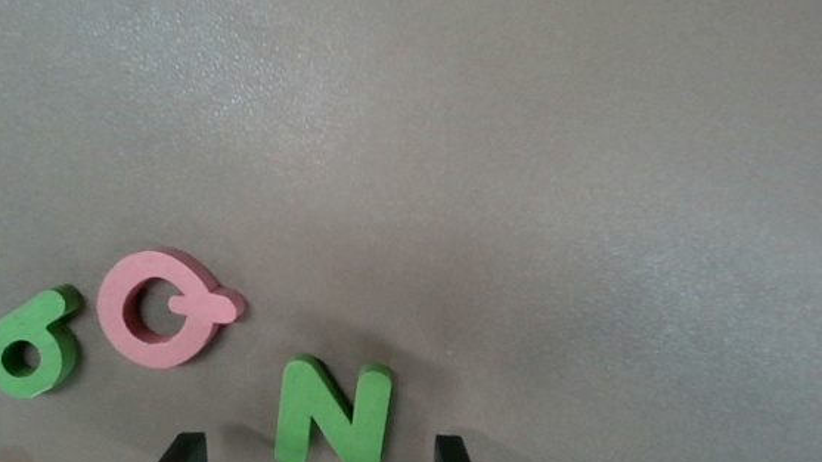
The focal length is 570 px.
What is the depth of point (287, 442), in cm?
16.0
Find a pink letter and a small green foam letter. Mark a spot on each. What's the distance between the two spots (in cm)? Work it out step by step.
Pink letter: pixel (210, 306), depth: about 15.5 cm
Small green foam letter: pixel (312, 399), depth: about 15.7 cm
Difference in the image plane: about 3.8 cm
Depth difference = 15.7 - 15.5 = 0.2 cm
Straight-line distance = sqrt(difference in the image plane^2 + depth difference^2) = sqrt(3.8^2 + 0.2^2) = 3.8 cm
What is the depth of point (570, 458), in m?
0.162
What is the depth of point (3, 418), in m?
0.173
